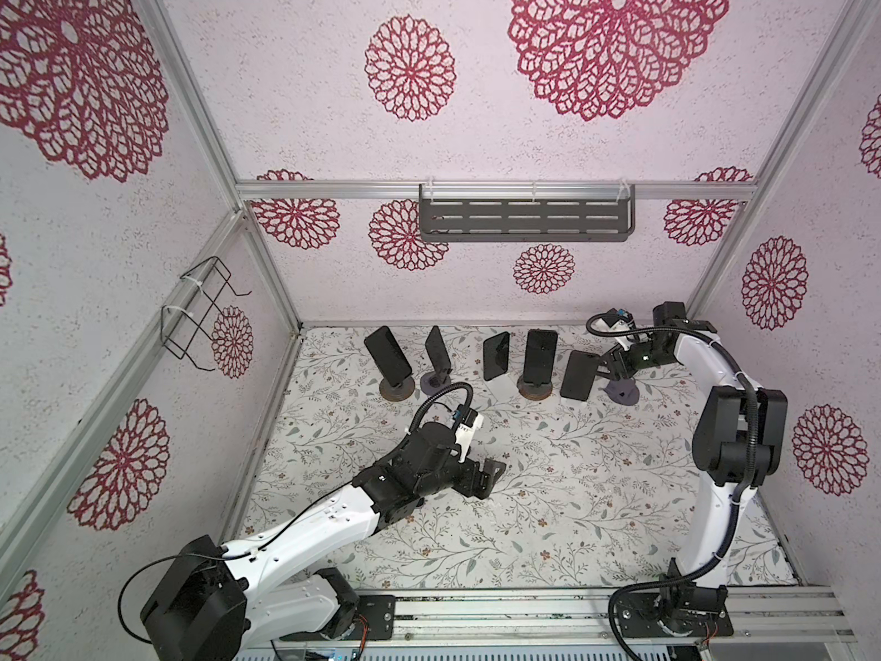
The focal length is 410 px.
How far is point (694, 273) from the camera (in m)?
1.158
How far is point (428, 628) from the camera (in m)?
0.747
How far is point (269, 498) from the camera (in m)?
0.901
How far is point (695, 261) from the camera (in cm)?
113.2
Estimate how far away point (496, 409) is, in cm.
105.3
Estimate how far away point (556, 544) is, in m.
0.843
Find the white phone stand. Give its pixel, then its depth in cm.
(504, 390), 108.5 cm
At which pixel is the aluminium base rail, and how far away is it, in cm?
(679, 618), 69.6 cm
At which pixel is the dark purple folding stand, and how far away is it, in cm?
(626, 392), 103.1 cm
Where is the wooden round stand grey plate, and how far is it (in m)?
(534, 392), 1.081 m
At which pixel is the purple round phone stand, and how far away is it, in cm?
(430, 382), 108.9 cm
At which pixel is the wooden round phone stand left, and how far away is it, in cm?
(391, 393), 106.2 cm
